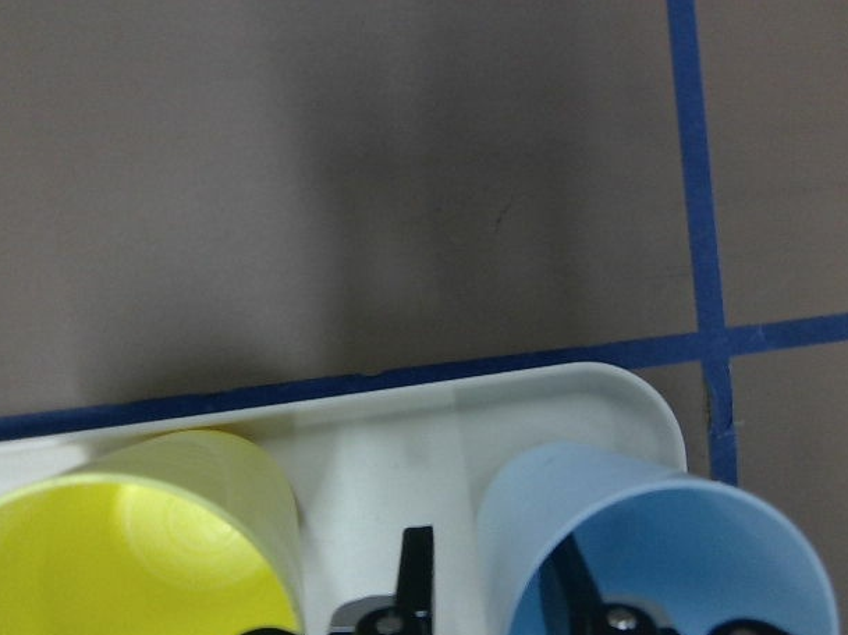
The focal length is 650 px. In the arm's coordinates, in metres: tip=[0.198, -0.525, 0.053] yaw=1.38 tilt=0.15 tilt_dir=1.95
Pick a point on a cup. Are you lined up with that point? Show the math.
Cup: pixel (656, 554)
Spot straight below the gripper: (487, 566)
Offset right in the picture ≈ 0.058 m
Offset up in the picture ≈ -0.011 m
Picture right, in the arm's axes = (cos(yaw), sin(yaw)) = (cos(1.38), sin(1.38)) = (0.190, 0.982)
Picture up, in the arm's axes = (-sin(yaw), cos(yaw)) = (-0.982, 0.190)
Move = offset right × picture right + offset up × picture up = 0.058 × (0.190, 0.982) + (-0.011) × (-0.982, 0.190) = (0.022, 0.055) m
Goal = tip + move = (0.198, -0.525) + (0.022, 0.055) = (0.220, -0.470) m
Distance to move = √(0.022² + 0.055²) = 0.059 m
Lined up (within 0.02 m)? 0.059 ≥ 0.02, so no
